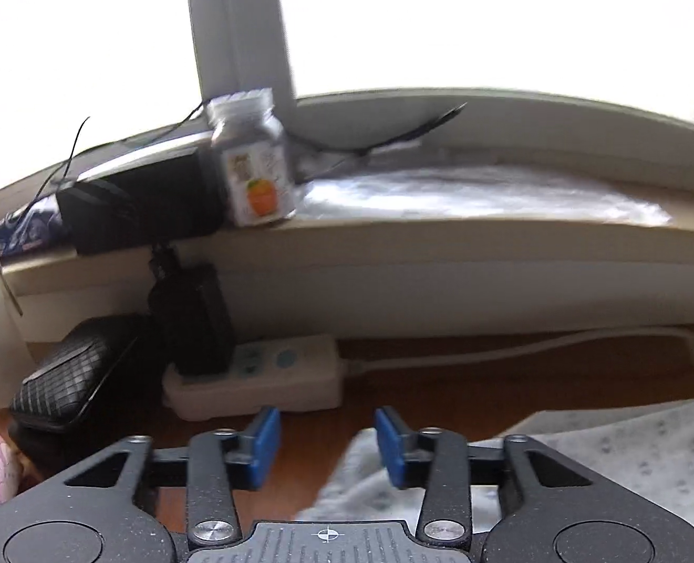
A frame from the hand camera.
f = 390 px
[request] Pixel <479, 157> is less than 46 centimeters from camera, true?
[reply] Yes
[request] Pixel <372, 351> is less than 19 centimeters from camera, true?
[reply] No
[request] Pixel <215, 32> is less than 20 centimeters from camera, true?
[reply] No
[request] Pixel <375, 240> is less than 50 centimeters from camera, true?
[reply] Yes
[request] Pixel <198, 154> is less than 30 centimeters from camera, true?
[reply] Yes
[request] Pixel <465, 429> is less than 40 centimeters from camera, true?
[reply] Yes
